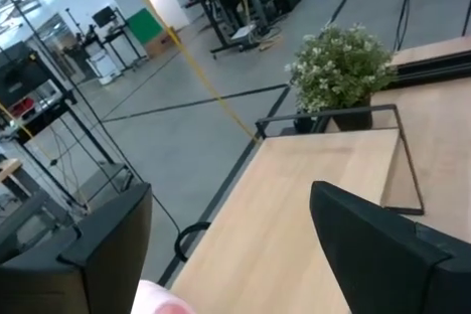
Do you know how far the fingertips are from the pink slide at <157, 295> in inches?
Roughly 9.3 inches

